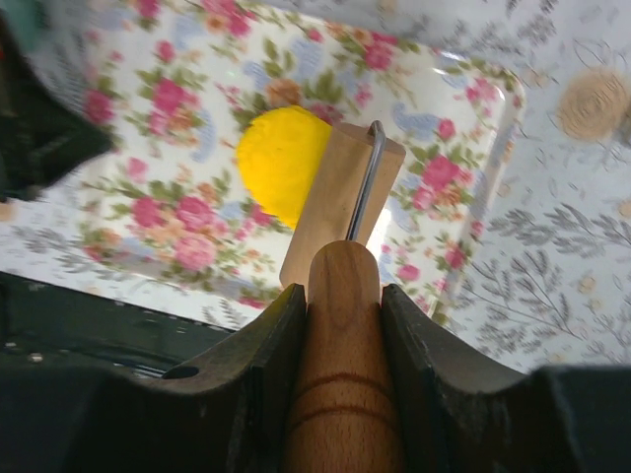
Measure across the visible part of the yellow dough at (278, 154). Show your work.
Real span ~ 7.2 cm
Opposite edges: (259, 204), (297, 105)
Span in the image = sqrt((297 - 259)**2 + (204 - 105)**2) = 106 px
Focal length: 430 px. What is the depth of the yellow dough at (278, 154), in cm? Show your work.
Distance = focal length * real span / span in the image = 430 * 7.2 / 106 = 29.2 cm
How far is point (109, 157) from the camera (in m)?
0.327
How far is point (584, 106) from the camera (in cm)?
28.4
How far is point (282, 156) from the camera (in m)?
0.284
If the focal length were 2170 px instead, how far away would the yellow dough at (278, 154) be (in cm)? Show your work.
Distance = focal length * real span / span in the image = 2170 * 7.2 / 106 = 147.4 cm
